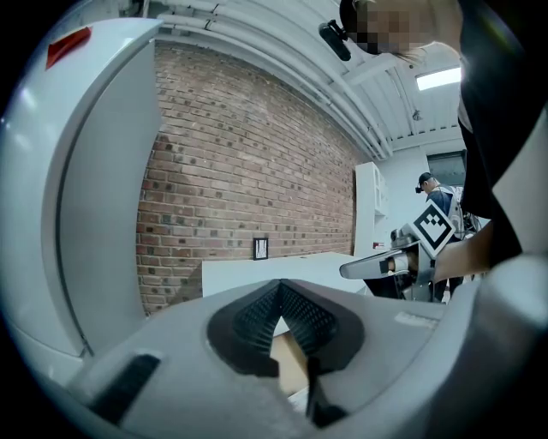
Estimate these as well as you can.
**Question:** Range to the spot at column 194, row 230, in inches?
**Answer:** Somewhere near 26.3 in.

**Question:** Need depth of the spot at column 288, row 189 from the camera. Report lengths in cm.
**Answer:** It's about 104.2 cm away.

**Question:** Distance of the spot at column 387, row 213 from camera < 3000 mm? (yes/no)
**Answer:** Yes

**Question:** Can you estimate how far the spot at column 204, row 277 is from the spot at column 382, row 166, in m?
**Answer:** It comes to 3.373 m.

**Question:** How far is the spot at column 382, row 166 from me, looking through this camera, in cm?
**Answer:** Roughly 221.8 cm from the viewpoint.

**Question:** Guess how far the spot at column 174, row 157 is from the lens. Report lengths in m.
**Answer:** About 0.594 m.

